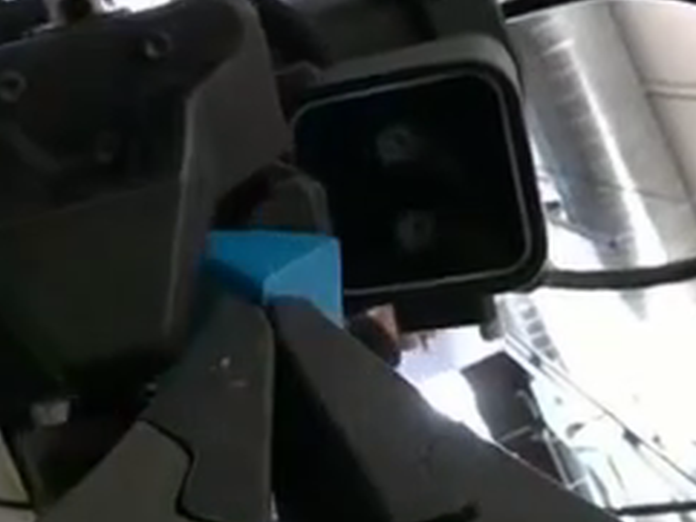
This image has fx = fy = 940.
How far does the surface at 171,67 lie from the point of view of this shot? 156 millimeters
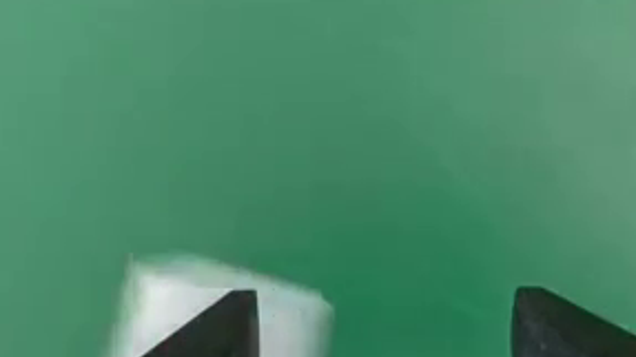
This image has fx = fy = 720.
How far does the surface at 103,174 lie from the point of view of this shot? 155 millimeters
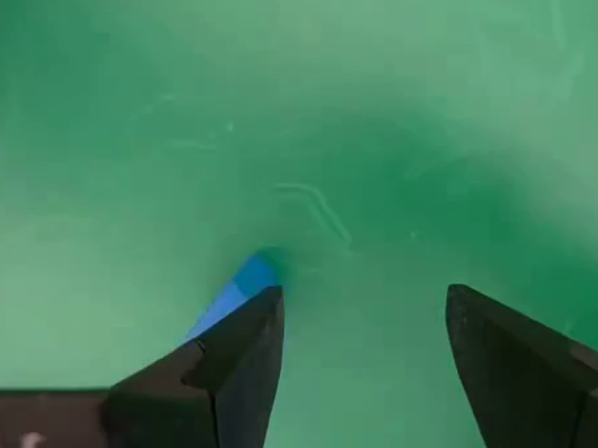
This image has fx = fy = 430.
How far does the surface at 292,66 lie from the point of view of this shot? 147 millimeters
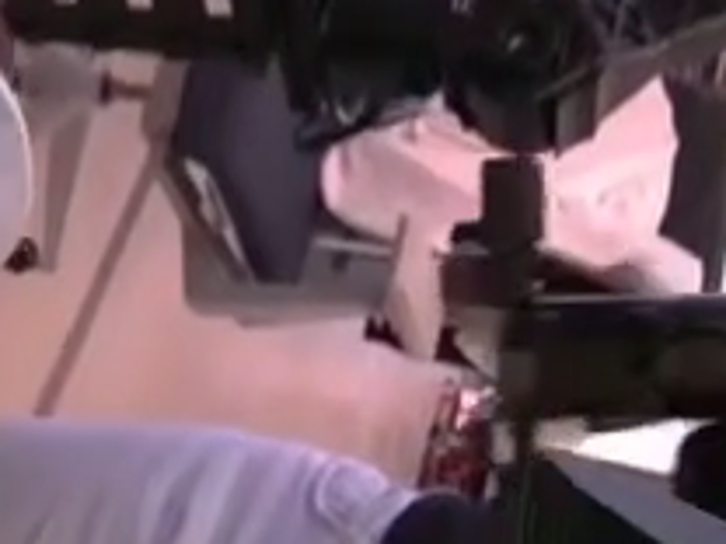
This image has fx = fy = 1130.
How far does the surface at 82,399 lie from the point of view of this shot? 2063 millimeters
